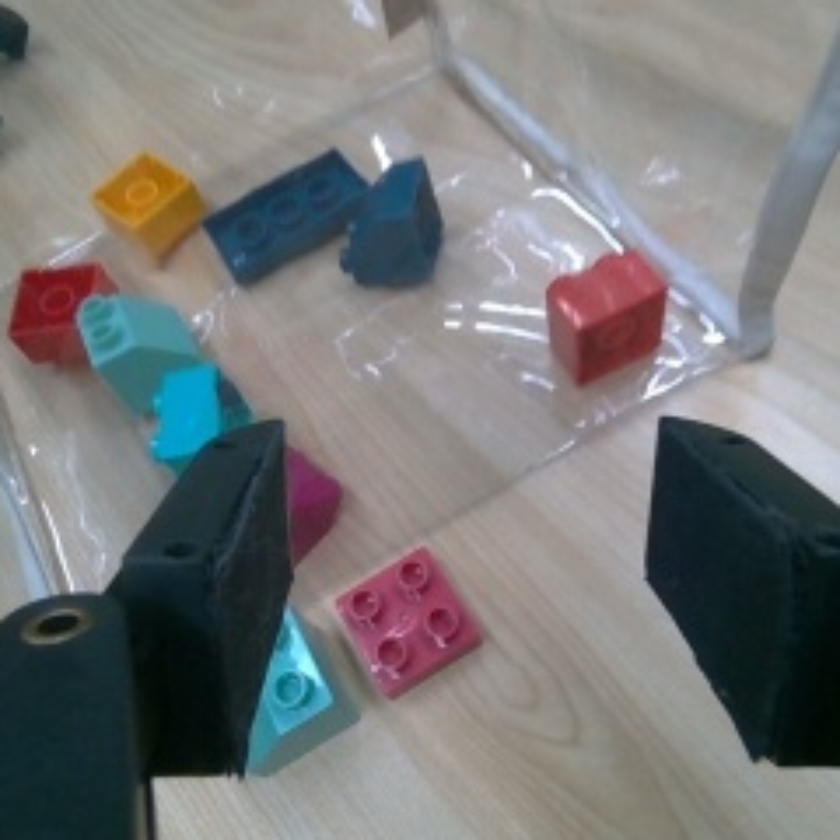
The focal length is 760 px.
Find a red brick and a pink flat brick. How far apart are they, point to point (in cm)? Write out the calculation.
Red brick: at (610, 313), depth ≈ 22.5 cm
Pink flat brick: at (414, 621), depth ≈ 21.4 cm
Difference in the image plane ≈ 10.6 cm
Depth difference = 22.5 − 21.4 = 1.1 cm
Straight-line distance = √(difference in the image plane² + depth difference²) = √(10.6² + 1.1²) = 10.7 cm
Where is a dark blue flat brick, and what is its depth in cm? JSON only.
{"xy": [281, 211], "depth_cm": 30.1}
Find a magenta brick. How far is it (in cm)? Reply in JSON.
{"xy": [313, 502], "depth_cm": 22.7}
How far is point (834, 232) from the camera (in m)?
0.263
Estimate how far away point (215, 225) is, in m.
0.300
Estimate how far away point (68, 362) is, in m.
0.295
